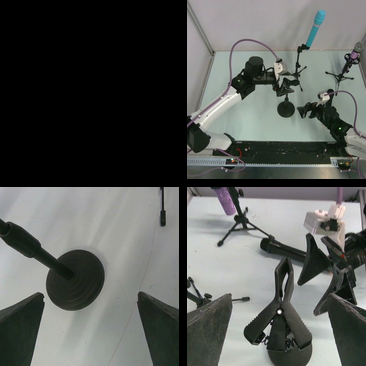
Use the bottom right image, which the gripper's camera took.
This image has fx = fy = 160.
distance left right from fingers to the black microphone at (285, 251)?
About 16 millimetres to the right.
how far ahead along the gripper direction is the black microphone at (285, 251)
Close to 295 millimetres.
